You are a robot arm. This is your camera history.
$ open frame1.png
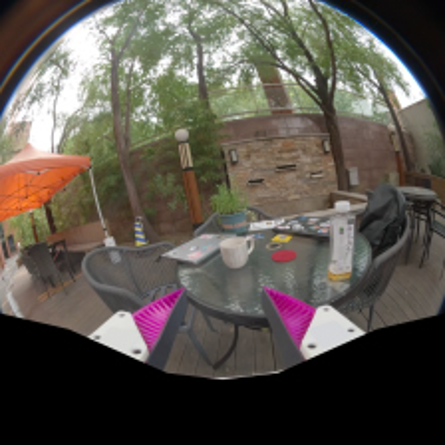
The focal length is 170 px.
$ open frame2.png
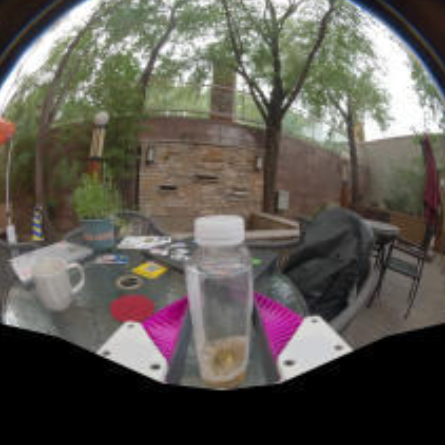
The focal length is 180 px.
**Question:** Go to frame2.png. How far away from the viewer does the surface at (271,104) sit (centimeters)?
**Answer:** 312 cm.

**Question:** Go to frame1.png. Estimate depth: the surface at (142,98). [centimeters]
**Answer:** 278 cm.

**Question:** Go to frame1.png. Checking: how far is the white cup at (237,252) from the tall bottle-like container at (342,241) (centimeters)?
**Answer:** 31 cm.

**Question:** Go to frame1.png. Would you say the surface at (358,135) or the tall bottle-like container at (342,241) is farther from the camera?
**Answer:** The surface at (358,135).

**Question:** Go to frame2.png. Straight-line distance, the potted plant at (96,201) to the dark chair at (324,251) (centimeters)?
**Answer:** 78 cm.

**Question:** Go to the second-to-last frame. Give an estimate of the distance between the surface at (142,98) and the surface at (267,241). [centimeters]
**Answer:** 403 cm.

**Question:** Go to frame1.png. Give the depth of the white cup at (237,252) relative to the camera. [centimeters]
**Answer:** 53 cm.

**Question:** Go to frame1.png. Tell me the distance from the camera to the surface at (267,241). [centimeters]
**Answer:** 73 cm.

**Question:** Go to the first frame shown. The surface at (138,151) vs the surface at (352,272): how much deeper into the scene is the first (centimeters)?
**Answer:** 275 cm.

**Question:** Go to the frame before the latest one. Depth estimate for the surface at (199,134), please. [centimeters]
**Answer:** 304 cm.

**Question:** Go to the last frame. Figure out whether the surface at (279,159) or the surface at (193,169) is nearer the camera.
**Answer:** The surface at (193,169).

